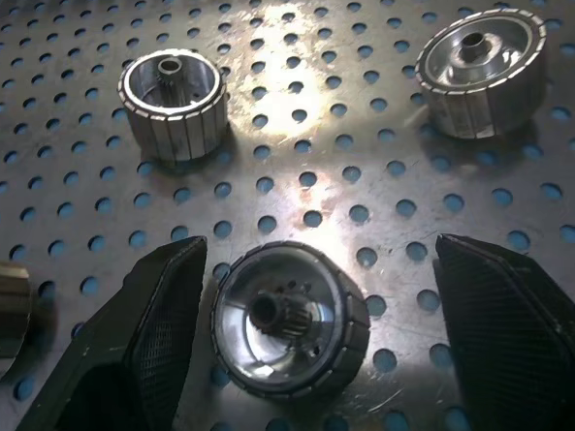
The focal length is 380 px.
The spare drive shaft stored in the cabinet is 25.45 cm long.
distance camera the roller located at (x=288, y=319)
3.5 inches, roughly.

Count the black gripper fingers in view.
There are two black gripper fingers.

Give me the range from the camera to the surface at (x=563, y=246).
The camera is 4.4 inches from the surface at (x=563, y=246).

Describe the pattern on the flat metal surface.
It is covered with rows of small round holes.

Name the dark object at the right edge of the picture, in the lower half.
A gripper finger

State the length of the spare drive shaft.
25.45 cm

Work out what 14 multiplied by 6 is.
14 multiplied by 6 is 84.

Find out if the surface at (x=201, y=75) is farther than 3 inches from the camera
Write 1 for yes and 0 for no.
1

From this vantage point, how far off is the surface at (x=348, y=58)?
It's 6.4 inches away.

